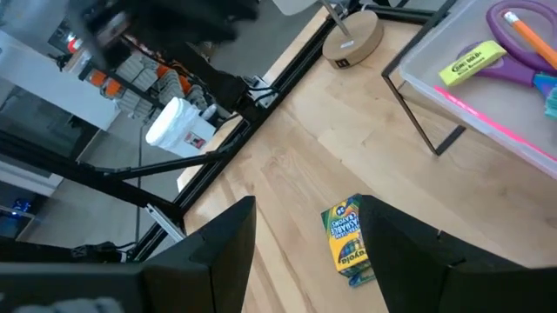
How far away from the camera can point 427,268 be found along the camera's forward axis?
0.06 m

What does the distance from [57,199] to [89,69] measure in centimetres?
437.6

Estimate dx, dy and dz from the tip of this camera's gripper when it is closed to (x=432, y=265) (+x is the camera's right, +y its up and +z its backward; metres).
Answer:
(0.024, -0.005, 0.047)

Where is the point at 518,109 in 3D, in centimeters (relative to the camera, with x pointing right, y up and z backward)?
(18.8, 3.9, -21.9)

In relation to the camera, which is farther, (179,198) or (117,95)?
(117,95)

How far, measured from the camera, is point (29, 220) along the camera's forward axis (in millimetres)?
5089

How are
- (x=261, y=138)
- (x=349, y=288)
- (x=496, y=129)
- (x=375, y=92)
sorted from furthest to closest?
1. (x=261, y=138)
2. (x=375, y=92)
3. (x=349, y=288)
4. (x=496, y=129)

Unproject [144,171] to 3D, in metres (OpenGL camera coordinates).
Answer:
(-0.333, -0.033, -0.693)

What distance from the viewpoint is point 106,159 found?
193.57 inches

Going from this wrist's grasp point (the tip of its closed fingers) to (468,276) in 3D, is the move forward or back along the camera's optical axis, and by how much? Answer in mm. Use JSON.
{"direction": "back", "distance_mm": 57}

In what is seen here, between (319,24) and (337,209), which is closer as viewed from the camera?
(337,209)

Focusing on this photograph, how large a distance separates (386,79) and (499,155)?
0.613ft

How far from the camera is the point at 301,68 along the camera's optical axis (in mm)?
728

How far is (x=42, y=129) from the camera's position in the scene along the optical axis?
4.91 metres

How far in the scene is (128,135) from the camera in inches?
186.76

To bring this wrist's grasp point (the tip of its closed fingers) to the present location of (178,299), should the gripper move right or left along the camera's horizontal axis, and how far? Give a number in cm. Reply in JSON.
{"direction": "left", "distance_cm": 2.6}

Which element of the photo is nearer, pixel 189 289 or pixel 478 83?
pixel 189 289

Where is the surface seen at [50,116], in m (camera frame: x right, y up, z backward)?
(-4.023, 0.729, -4.892)

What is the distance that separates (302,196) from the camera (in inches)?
21.19

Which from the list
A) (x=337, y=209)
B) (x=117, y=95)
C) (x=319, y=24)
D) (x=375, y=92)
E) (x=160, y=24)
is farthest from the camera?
(x=117, y=95)

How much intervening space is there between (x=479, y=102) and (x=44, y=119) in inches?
248.65

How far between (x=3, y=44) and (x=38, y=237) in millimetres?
3713

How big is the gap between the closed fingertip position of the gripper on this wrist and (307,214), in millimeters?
410

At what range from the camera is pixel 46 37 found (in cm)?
436.8

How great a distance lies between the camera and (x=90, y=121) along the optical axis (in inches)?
202.21

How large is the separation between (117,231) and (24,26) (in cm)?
358.0
